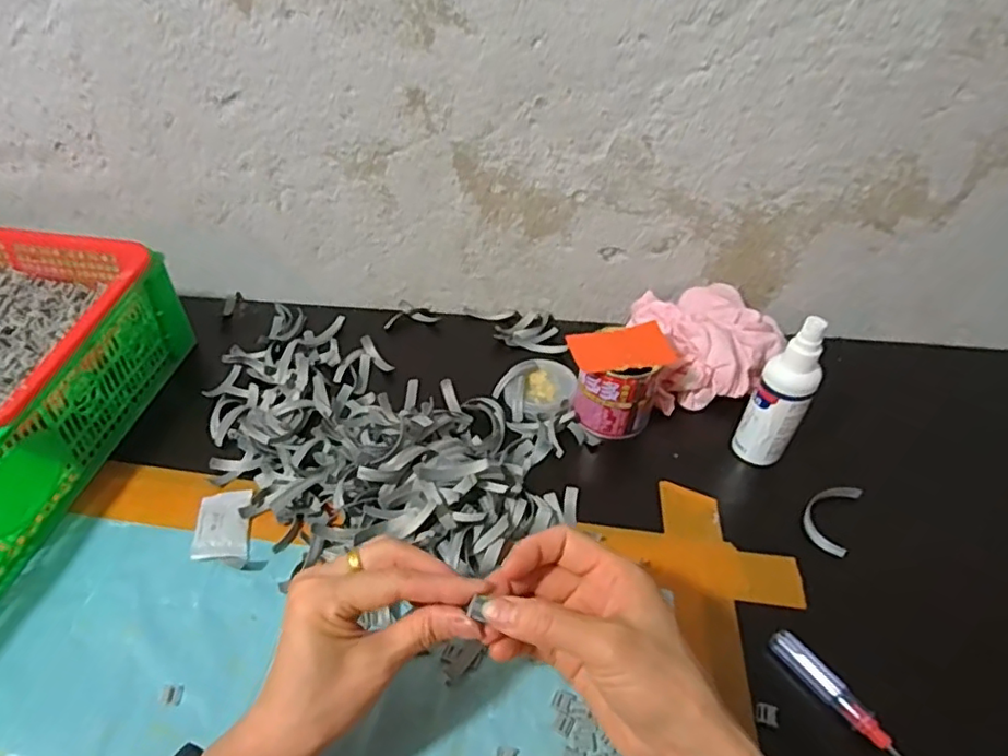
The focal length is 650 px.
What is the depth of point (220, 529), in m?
0.493
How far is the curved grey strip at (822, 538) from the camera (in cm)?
49.6
